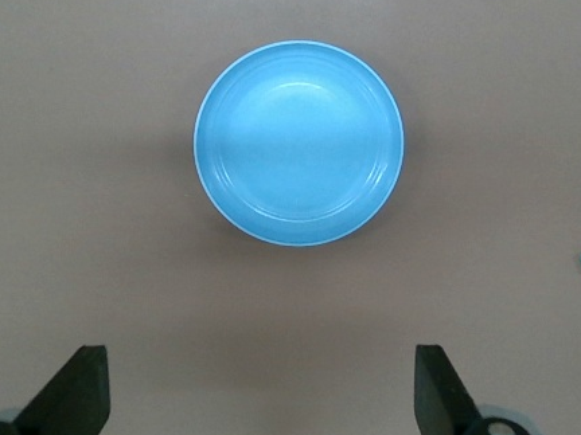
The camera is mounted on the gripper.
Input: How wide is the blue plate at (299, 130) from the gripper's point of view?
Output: about 19.7 cm
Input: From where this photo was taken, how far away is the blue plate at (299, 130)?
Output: about 50.8 cm
